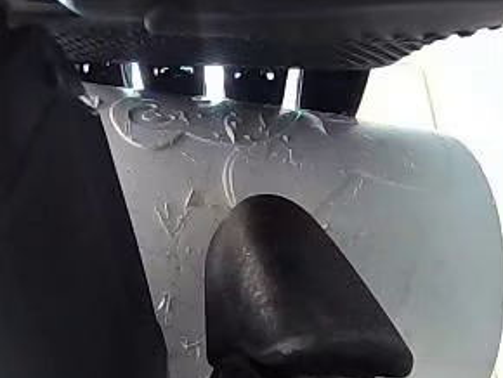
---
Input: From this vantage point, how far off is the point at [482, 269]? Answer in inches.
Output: 4.6 inches
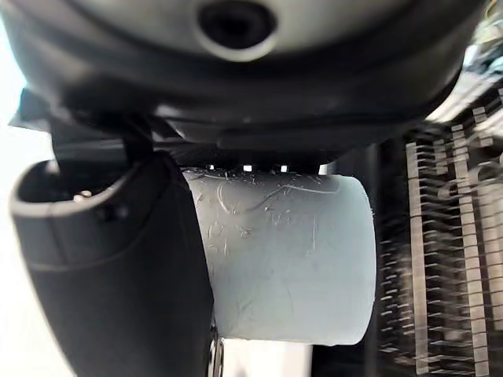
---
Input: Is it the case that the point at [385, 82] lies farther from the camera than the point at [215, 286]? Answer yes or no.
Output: No
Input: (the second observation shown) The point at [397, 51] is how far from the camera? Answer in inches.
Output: 1.8 inches
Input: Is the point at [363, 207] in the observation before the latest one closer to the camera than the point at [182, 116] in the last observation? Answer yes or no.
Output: No
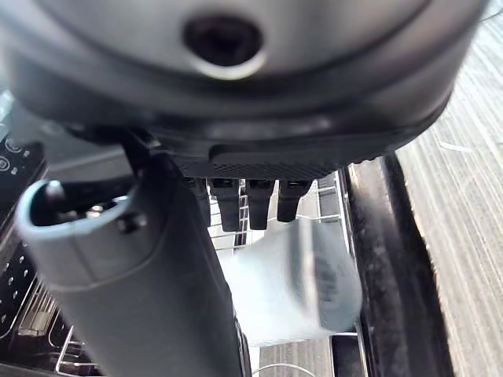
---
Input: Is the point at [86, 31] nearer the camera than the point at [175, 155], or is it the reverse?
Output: The point at [86, 31]
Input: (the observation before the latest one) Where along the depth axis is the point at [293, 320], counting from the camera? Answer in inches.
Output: 3.4 inches
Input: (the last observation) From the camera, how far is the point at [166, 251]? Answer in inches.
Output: 2.1 inches
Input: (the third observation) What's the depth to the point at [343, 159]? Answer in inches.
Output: 2.7 inches
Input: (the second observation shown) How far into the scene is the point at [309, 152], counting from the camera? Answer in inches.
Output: 3.5 inches
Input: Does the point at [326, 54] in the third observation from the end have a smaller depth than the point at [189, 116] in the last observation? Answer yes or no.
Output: No
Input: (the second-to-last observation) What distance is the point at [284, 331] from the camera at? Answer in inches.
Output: 3.4 inches
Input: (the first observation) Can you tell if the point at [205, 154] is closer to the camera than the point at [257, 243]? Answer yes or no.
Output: No
